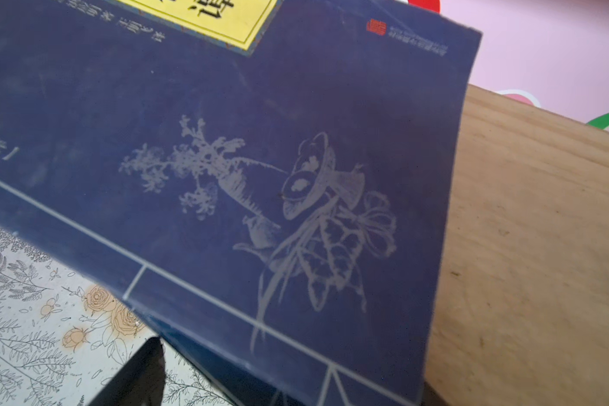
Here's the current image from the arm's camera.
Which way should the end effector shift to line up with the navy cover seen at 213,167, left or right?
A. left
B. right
A
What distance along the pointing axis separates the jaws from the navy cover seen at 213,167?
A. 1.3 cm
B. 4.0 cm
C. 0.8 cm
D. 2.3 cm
D
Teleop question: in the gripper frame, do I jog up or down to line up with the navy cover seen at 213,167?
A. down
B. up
B
